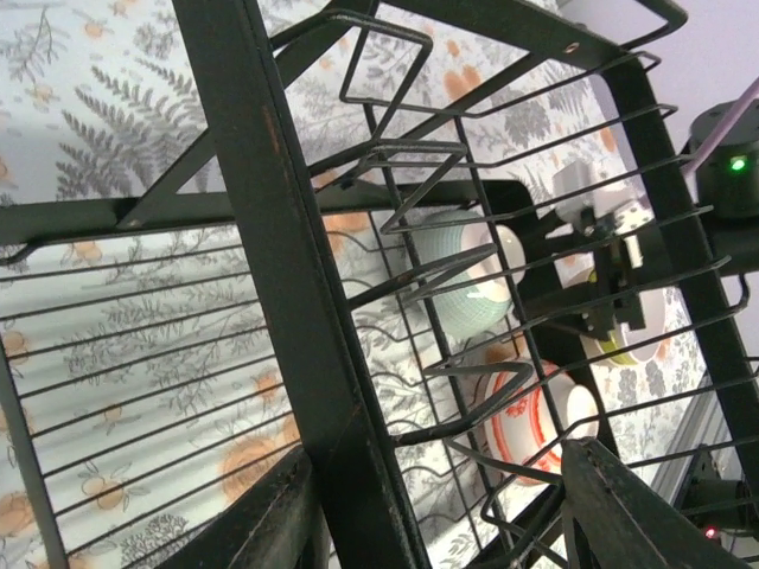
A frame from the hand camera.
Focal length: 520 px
Q: Moving sideways, through which edge could the white bowl at (x=522, y=432) leave the frame after the shorter trip: left or right? Answer in JSON.
A: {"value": "right"}
Q: If this photo were printed on thin paper and viewed from the back against a light, which side would the white bowl at (x=522, y=432) be on, left or right? Answer in JSON.
A: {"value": "left"}
